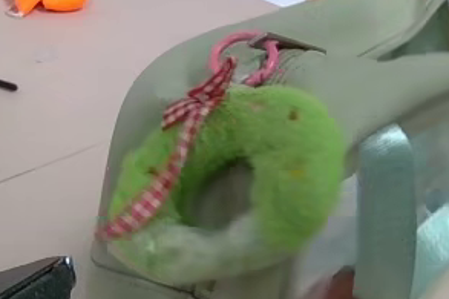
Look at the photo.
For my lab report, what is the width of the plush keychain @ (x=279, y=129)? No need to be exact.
72 mm
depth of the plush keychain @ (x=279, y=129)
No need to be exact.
169 mm
